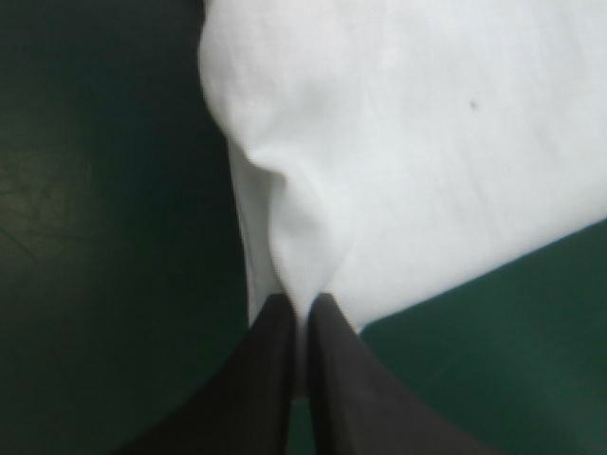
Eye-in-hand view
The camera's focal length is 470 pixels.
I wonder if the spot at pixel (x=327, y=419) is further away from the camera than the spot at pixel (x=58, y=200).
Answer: no
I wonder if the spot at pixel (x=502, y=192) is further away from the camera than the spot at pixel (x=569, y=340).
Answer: no
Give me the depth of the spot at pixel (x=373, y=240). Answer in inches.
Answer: 5.7 inches
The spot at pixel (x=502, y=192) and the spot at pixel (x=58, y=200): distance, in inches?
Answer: 5.5 inches
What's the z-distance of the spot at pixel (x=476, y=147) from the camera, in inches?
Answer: 6.0 inches
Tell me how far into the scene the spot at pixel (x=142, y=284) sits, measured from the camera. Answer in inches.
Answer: 6.2 inches
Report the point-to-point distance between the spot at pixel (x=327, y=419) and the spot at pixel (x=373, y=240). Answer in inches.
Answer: 3.1 inches
